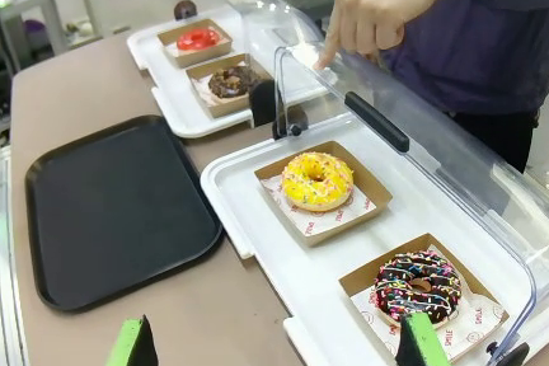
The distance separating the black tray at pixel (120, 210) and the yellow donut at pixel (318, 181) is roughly 282 mm.
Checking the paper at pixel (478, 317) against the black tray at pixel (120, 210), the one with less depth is the paper.
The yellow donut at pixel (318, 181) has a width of 90 mm.
